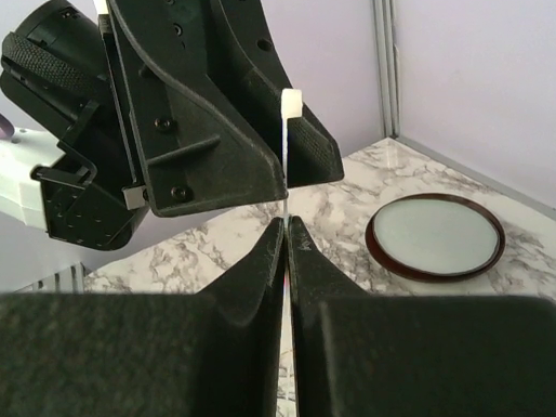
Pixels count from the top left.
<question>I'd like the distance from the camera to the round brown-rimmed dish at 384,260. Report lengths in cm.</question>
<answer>62.6 cm.</answer>
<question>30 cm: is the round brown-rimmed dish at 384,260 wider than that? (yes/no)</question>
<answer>No.</answer>
